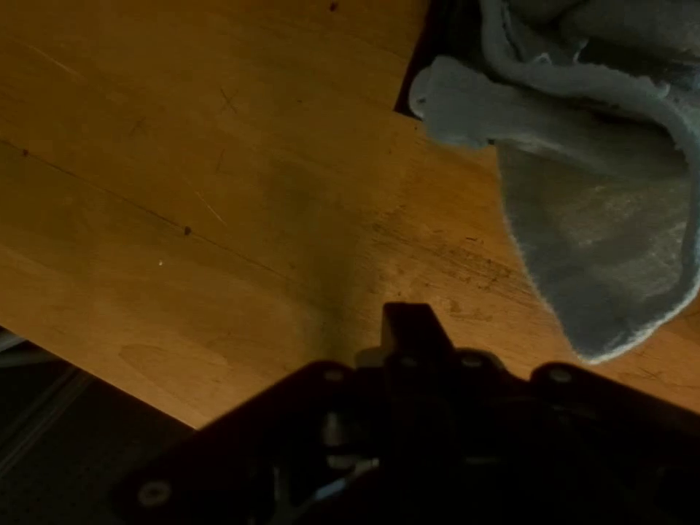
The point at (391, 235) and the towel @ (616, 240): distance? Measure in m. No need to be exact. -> 0.19 m
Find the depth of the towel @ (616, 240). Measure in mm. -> 153 mm
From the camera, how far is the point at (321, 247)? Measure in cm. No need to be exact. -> 35 cm
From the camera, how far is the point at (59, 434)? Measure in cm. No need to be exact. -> 92 cm
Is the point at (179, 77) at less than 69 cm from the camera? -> yes
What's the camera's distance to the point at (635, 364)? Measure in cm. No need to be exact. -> 33 cm
